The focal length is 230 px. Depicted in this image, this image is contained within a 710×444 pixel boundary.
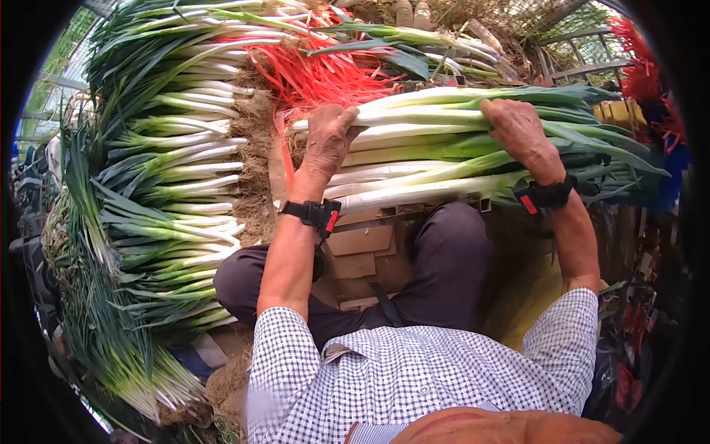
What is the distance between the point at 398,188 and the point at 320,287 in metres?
0.562

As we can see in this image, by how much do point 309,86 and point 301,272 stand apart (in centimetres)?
68.5

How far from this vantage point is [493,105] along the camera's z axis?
0.839 feet

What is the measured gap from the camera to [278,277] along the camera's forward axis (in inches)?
12.58

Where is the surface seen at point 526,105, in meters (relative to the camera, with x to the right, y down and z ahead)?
(0.263, -0.172, 0.231)

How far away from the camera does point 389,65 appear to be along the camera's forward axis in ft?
2.254

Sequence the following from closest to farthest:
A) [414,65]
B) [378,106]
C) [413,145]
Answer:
[378,106] → [413,145] → [414,65]

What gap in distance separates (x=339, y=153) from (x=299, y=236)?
0.151 meters

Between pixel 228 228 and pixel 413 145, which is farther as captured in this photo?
pixel 228 228

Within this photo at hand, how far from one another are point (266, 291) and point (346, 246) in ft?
1.674

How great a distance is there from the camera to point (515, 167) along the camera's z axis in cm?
36.3

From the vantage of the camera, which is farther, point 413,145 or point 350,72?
point 350,72

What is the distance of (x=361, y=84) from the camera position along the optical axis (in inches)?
28.40

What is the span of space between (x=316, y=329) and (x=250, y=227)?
443 millimetres

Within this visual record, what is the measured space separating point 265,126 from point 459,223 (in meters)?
0.696

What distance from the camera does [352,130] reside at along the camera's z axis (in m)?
0.380

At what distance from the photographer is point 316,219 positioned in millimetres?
399

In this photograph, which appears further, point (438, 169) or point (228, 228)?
point (228, 228)

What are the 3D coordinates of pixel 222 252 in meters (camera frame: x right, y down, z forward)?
(-0.467, 0.114, 0.722)

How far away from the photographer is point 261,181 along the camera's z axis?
747 millimetres

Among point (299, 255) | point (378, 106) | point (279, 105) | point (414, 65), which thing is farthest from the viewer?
point (279, 105)

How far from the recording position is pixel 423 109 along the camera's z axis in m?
0.369

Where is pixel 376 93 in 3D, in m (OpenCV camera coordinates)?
(0.091, -0.462, 0.732)
